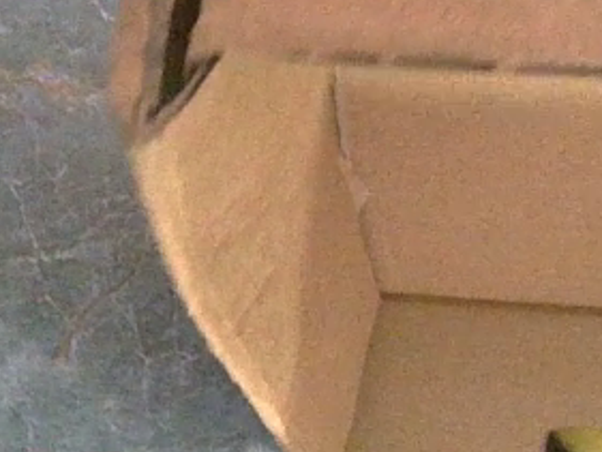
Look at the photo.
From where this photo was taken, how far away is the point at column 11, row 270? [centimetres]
17.6cm

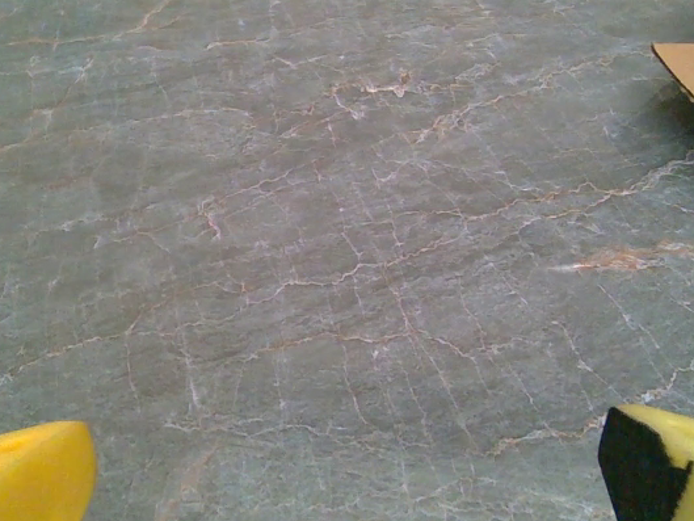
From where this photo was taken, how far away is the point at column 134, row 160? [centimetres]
23.0cm

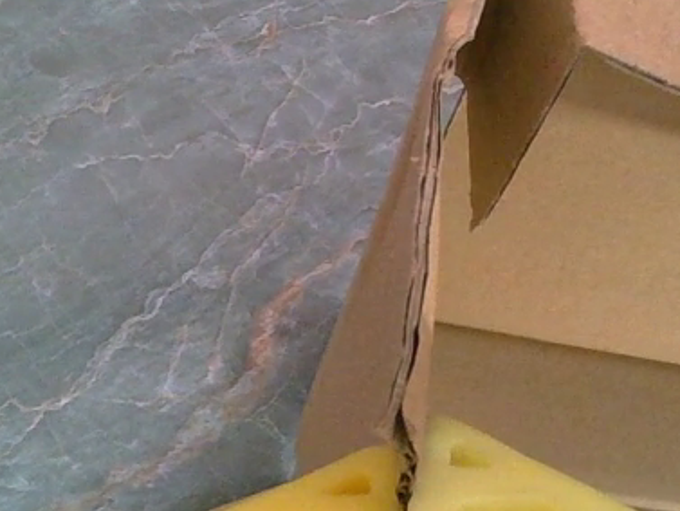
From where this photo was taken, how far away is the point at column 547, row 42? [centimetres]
10.0cm

